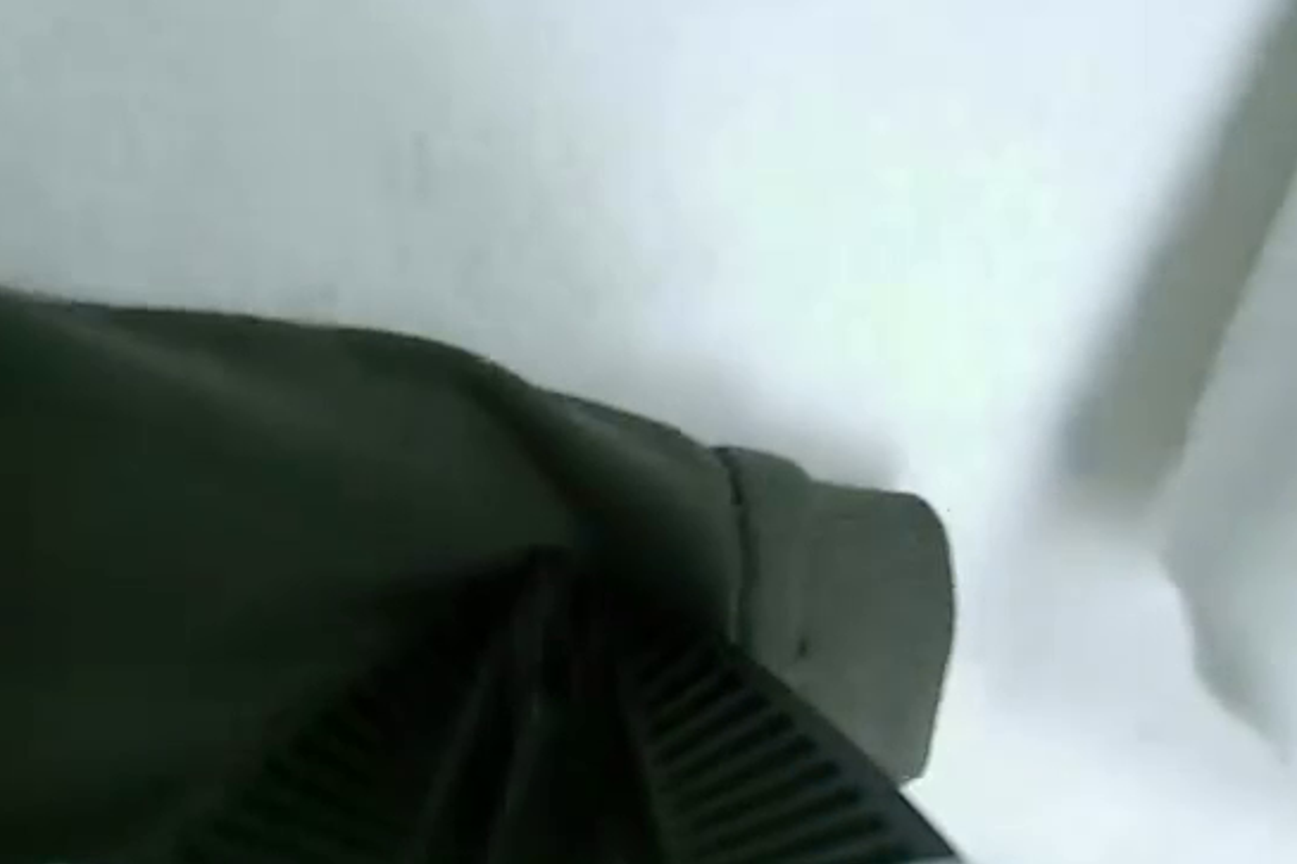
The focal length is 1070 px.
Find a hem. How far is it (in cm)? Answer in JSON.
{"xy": [831, 581], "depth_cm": 11.6}
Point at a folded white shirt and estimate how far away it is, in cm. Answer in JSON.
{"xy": [1295, 510], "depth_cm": 9.7}
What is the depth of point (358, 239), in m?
0.111
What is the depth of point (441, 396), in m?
0.113
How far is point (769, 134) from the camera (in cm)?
11.0
